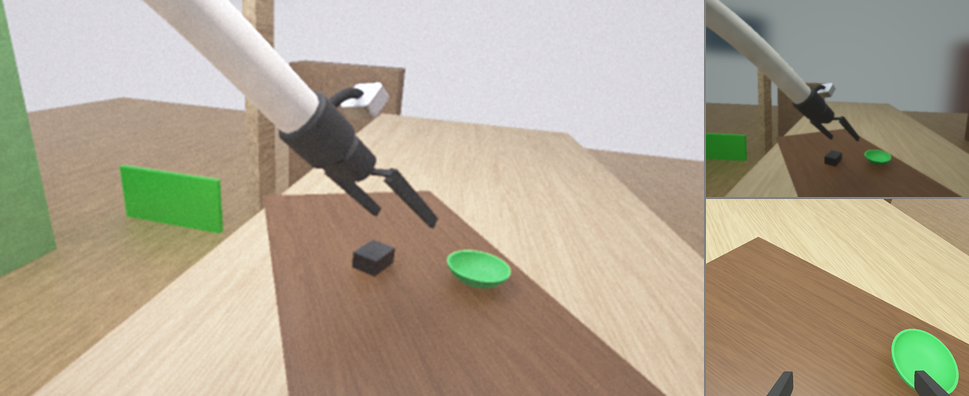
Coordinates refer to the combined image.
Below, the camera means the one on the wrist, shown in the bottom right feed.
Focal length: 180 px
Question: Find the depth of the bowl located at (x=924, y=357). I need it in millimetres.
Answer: Approximately 239 mm

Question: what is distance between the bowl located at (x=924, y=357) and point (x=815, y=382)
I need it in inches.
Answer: Approximately 5.7 in

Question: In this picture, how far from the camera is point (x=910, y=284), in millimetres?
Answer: Approximately 341 mm

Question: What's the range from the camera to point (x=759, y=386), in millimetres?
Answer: Approximately 187 mm

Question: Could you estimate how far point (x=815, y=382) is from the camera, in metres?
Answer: Approximately 0.199 m

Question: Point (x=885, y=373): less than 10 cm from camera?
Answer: No

